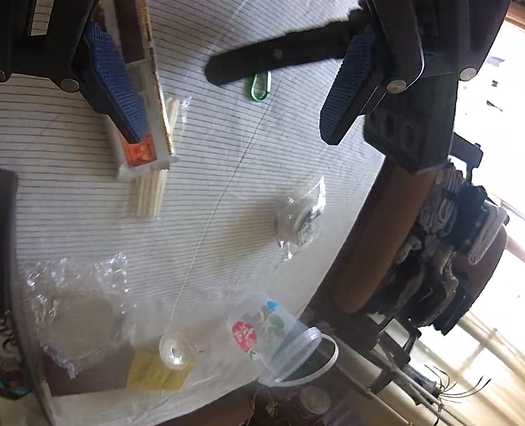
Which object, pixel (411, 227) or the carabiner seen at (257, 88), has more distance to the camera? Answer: pixel (411, 227)
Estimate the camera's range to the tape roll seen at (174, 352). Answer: around 300 mm
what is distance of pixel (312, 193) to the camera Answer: around 371 mm
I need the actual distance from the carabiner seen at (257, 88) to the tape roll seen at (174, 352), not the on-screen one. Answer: around 311 mm
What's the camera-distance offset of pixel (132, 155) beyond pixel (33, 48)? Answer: around 107 mm
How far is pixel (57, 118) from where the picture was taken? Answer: around 127 mm
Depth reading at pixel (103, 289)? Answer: around 183 mm
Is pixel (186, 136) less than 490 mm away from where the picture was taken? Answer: yes
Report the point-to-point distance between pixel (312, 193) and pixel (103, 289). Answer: around 281 mm
